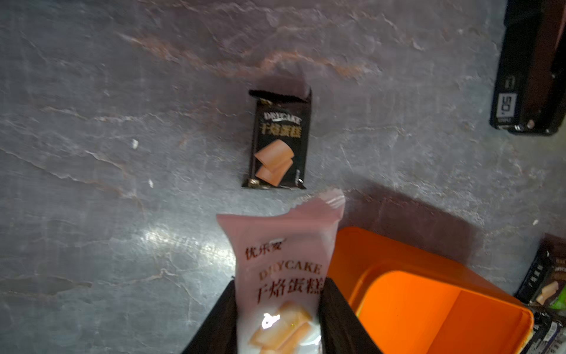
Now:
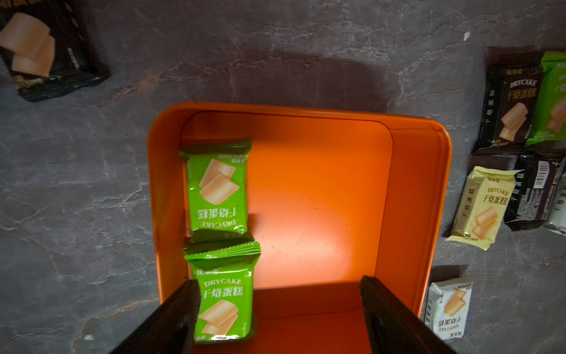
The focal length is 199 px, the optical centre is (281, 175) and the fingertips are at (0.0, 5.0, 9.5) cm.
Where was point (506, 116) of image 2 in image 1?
[545, 288]
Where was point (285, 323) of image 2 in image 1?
out of view
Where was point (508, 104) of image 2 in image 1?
[549, 280]
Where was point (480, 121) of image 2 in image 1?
[522, 281]
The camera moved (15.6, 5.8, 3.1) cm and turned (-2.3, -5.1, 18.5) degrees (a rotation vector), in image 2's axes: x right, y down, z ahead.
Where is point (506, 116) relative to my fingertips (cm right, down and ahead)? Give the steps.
Same point in image 1: (545, 288)
Lens distortion: small
With the camera's turn undone = (545, 288) rotated by (2.3, 5.1, -18.5) degrees = (622, 190)
Parallax in x = 622 - 506 = 116 px
Pixels from centre = 622 - 281 = 341 px
Depth = (focal length * move right - pixels from centre * move ahead) / parallax = (199 * 15.6 - 341 * 3.1) / 116 = (3104.4 - 1057.1) / 116 = 2047.3 / 116 = 17.6 cm
Right of the camera ~ 20.0 cm
Down from the camera ~ -4.9 cm
Offset = (right, down, depth) - fingertips = (20.0, -4.9, 17.6) - (0.0, 5.0, 9.5) = (20.0, -9.9, 8.1) cm
Would closing now pinch that exact spot? no
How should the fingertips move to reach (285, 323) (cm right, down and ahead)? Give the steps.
Same point in image 1: out of view, so can't triangulate
Estimated depth ~ 19.3 cm
Right of the camera ~ 0.5 cm
Down from the camera ~ 13.4 cm
Offset = (right, down, depth) - fingertips = (0.5, 13.4, 19.3) - (0.0, 5.0, 9.5) = (0.5, 8.4, 9.8) cm
Would closing now pinch that exact spot? no
